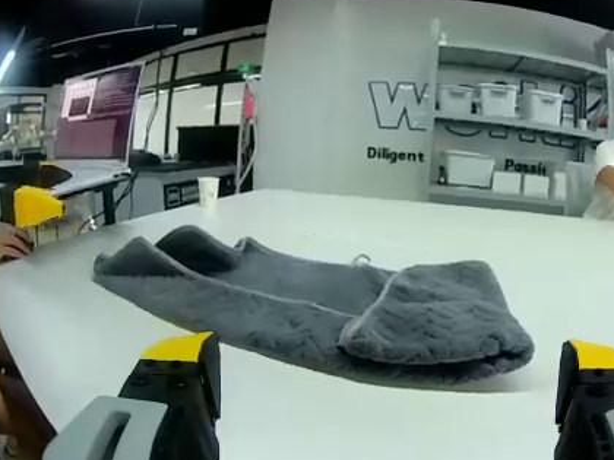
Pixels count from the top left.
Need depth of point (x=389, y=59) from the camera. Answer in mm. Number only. 2533
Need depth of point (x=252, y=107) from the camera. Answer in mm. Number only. 2794
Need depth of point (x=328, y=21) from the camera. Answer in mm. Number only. 2536
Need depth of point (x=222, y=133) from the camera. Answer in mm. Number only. 3520
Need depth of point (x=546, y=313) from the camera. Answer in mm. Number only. 301
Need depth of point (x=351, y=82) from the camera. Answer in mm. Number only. 2715
